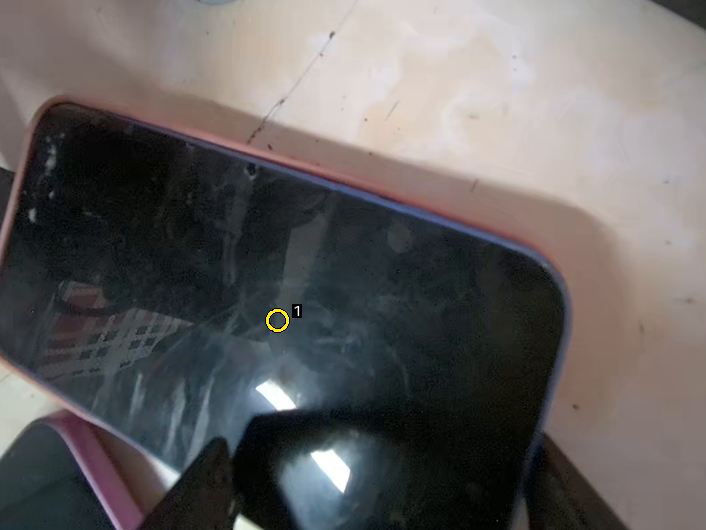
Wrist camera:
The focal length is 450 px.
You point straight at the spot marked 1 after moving 1.9 cm left and 2.4 cm up.
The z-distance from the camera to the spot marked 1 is 9.8 cm.
